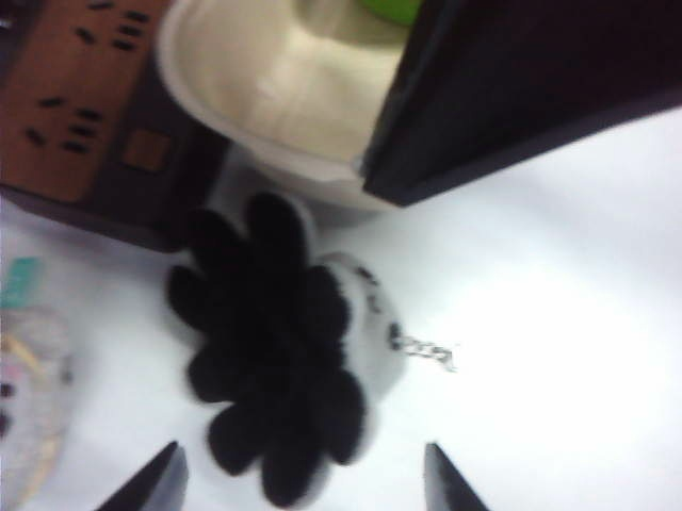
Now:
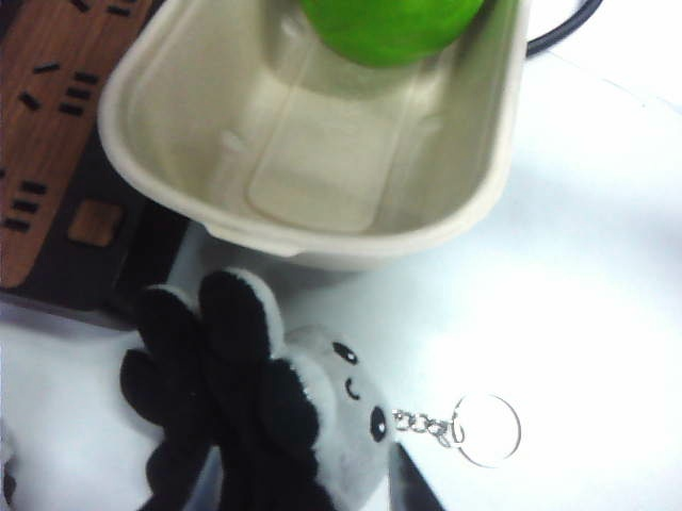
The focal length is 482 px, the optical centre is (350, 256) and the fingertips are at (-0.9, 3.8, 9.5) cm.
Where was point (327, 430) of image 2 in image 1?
[357, 325]
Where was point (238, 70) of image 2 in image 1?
[273, 20]
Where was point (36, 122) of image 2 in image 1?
[92, 56]
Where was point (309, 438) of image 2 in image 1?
[342, 330]
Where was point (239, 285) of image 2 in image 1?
[282, 203]
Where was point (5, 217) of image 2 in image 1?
[65, 141]
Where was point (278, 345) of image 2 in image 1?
[314, 257]
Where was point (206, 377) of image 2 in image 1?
[247, 284]
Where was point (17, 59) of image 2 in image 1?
out of view
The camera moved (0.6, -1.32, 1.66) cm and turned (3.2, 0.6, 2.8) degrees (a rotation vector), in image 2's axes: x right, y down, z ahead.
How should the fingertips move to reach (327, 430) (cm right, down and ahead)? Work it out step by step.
In image 1: (357, 325)
Lens distortion: small
Corrected for the turn = (357, 325) rotated by (-3.2, -0.6, -2.8) degrees = (356, 352)
Shift in y = 352 - 430 = -78 px
Pixels from centre = 352 - 256 = 96 px
Depth = (focal length * move down - pixels from centre * move ahead) / shift = (482 * (-1.32) - 96 * 1.66) / (-78) = (-636.24 - 159.36) / (-78) = -795.6 / (-78) = 10.2 cm
Right of the camera = (x - centre x) * depth / focal length = (327 - 350) * 10.2 / 482 = -0.5 cm
Down from the camera = (y - centre y) * depth / focal length = (430 - 256) * 10.2 / 482 = 3.7 cm
From the fingertips = (right, down, depth) - fingertips = (-0.5, 3.7, 10.2) - (-0.9, 3.8, 9.5) = (0.4, -0.1, 0.7) cm
Between the fingers? maybe
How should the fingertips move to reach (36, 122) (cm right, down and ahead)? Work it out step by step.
In image 1: (92, 56)
Lens distortion: small
Corrected for the turn = (92, 56) rotated by (-3.2, -0.6, -2.8) degrees = (82, 98)
Shift in x = 82 - 36 = 46 px
Pixels from centre = 82 - 350 = -268 px
Depth = (focal length * move right - pixels from centre * move ahead) / shift = (482 * 0.6 - (-268) * 1.66) / 46 = (289.2 - (-444.88)) / 46 = 734.08 / 46 = 16.0 cm
Right of the camera = (x - centre x) * depth / focal length = (36 - 350) * 16.0 / 482 = -10.4 cm
Down from the camera = (y - centre y) * depth / focal length = (122 - 256) * 16.0 / 482 = -4.4 cm
From the fingertips = (right, down, depth) - fingertips = (-10.4, -4.4, 16.0) - (-0.9, 3.8, 9.5) = (-9.5, -8.2, 6.5) cm
Between the fingers? no
